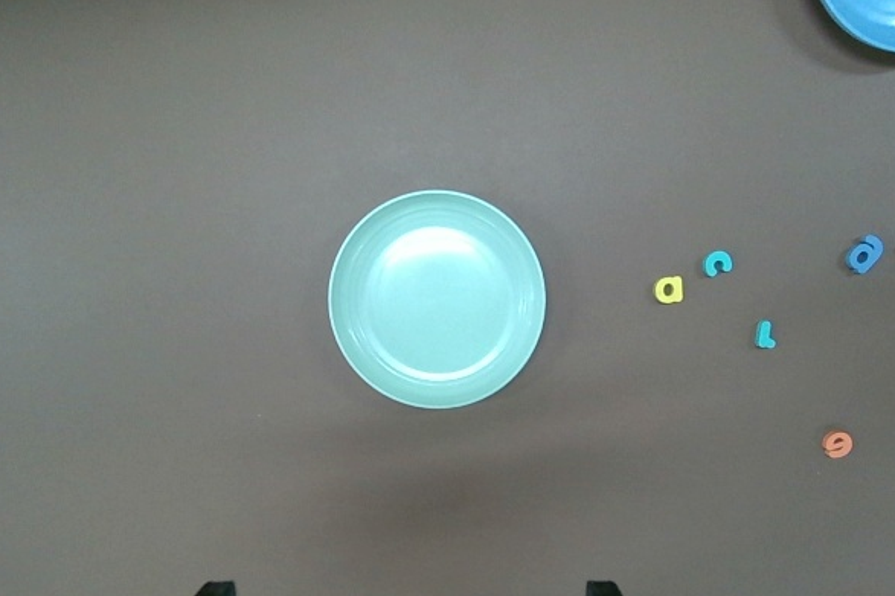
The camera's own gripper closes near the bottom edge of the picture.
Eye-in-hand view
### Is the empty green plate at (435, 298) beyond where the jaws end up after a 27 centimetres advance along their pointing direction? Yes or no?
Yes

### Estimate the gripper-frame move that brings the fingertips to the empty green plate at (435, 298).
0.4 centimetres to the left, 9.6 centimetres up, 40.2 centimetres forward

